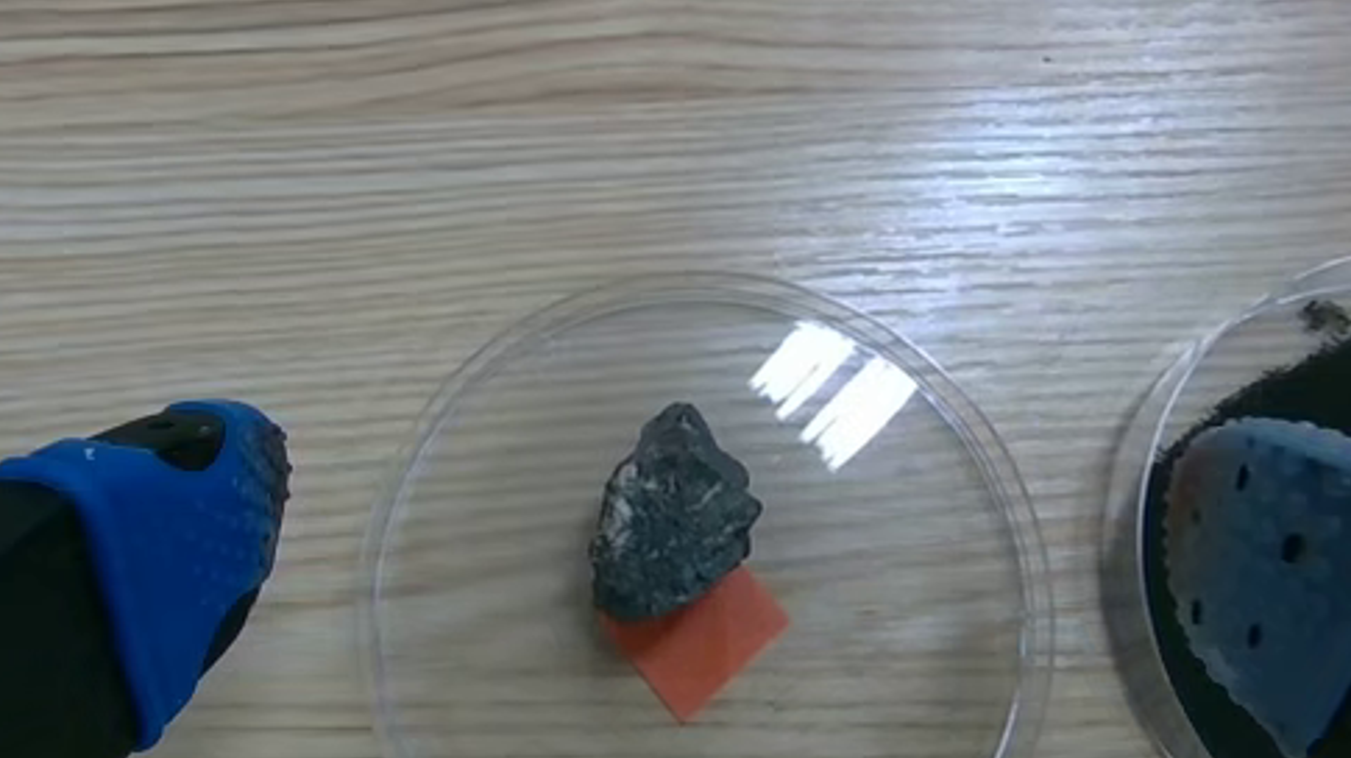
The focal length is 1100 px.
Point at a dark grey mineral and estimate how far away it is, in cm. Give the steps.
Pixel: (678, 516)
Edge pixels: (594, 575), (734, 461)
Apparent size = √((734 - 594)² + (575 - 461)²) = 181 px
True size ≈ 2.4 cm
Depth = focal length × true size / apparent size = 1100 × 2.4 / 181 = 14.6 cm
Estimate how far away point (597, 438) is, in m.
0.160
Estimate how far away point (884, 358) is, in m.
0.163
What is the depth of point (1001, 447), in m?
0.159
